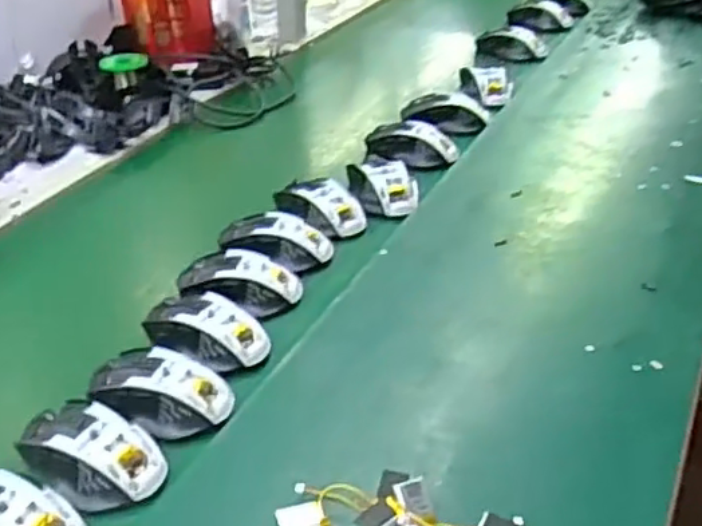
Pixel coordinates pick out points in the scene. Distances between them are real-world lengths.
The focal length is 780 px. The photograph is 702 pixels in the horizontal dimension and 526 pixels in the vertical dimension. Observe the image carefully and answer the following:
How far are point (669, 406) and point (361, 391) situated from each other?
23.1 cm

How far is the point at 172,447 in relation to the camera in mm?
564

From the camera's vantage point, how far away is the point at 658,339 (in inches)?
27.01

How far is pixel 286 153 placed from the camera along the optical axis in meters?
1.382

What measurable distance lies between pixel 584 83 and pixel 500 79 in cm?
14.7

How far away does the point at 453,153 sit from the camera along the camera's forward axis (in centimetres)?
99.7

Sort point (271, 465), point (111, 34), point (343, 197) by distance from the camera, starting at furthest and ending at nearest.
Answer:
1. point (111, 34)
2. point (343, 197)
3. point (271, 465)

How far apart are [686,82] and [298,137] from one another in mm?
619

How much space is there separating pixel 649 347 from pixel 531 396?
4.55 inches

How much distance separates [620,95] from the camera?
120.4 centimetres

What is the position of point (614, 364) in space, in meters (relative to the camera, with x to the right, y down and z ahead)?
(0.212, 0.083, 0.663)

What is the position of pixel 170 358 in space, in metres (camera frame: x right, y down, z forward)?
(-0.143, 0.076, 0.610)

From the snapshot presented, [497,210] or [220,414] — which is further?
[497,210]

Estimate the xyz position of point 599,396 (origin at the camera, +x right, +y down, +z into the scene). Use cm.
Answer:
(19.1, 10.5, 63.2)

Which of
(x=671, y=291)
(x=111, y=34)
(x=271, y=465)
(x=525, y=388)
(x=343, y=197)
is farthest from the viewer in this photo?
(x=111, y=34)

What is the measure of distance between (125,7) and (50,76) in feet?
0.613

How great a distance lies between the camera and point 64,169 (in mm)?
993

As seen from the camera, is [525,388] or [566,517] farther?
[525,388]

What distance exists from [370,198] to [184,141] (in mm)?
391

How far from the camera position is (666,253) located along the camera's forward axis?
0.798 metres

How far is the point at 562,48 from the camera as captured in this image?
1.375 m

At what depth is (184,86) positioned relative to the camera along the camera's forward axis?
45.06 inches

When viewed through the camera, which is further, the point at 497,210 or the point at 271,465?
the point at 497,210
